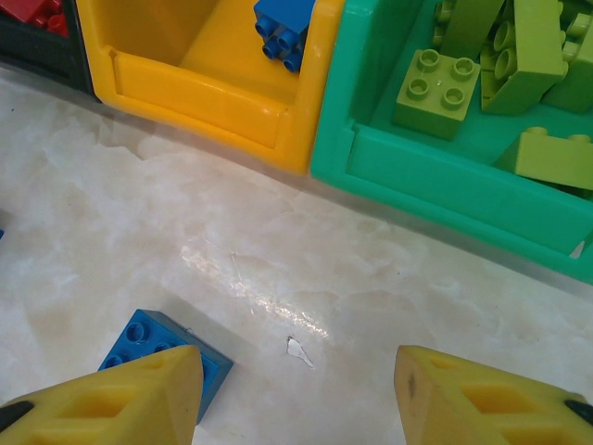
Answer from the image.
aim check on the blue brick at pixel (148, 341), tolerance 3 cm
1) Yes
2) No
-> 2
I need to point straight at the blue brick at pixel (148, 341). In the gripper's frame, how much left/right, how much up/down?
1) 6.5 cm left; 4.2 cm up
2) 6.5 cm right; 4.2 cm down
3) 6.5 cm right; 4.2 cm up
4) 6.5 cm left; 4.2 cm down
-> 4
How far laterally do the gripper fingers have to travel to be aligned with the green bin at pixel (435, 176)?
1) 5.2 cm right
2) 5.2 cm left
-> 1
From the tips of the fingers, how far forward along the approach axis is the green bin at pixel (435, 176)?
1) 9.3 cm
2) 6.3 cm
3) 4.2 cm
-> 2
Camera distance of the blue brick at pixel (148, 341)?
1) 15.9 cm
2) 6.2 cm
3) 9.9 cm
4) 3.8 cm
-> 1
